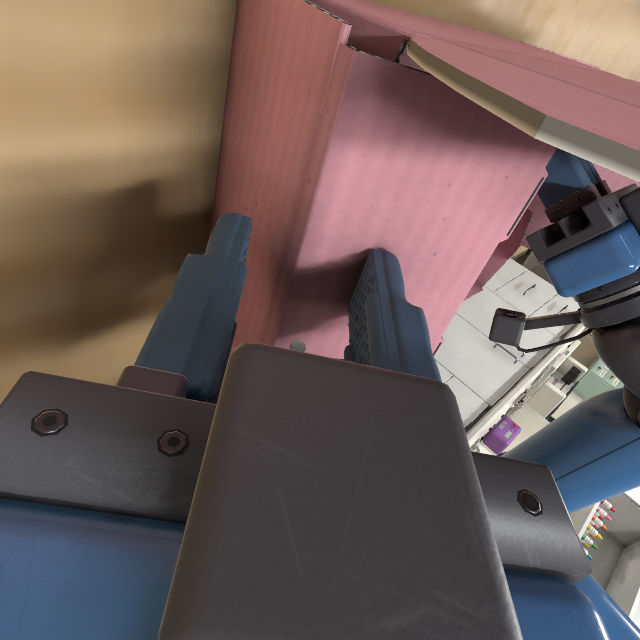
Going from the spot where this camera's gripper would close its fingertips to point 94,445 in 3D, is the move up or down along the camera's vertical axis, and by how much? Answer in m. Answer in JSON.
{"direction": "down", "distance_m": 0.038}

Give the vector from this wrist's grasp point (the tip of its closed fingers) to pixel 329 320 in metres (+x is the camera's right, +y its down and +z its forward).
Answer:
(0.010, 0.020, 0.015)

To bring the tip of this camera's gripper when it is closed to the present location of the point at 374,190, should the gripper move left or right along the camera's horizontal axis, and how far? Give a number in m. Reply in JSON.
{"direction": "right", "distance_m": 0.023}

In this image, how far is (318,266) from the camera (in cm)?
15.2

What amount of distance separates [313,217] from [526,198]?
0.254 ft

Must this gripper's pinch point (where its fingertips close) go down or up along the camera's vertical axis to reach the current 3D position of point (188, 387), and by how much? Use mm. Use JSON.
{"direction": "down", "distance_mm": 33}

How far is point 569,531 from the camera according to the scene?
7.3 centimetres

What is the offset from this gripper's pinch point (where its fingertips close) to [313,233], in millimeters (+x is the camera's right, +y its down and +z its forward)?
(4, -8, -15)

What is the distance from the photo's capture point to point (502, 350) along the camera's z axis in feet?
7.16

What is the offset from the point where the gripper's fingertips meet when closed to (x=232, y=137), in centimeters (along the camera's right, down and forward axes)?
(-3.1, -5.7, 2.5)

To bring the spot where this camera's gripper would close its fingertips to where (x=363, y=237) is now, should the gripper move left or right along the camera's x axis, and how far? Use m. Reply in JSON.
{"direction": "right", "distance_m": 0.021}

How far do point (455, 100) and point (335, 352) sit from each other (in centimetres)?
10.4

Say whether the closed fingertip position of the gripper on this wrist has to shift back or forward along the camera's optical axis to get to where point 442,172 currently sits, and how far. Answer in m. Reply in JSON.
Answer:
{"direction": "back", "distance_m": 0.019}

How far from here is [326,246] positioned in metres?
0.15

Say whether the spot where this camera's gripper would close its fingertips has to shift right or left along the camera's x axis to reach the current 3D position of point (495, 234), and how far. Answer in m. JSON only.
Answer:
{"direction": "right", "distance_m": 0.071}

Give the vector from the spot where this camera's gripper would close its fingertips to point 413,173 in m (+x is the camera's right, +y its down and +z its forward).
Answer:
(0.035, -0.026, -0.021)

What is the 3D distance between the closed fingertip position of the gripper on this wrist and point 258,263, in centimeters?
2.6

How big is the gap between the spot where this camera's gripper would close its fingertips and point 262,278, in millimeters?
24

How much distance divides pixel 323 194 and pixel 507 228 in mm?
74

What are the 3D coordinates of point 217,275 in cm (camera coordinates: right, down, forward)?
(-2.7, -1.2, 11.5)
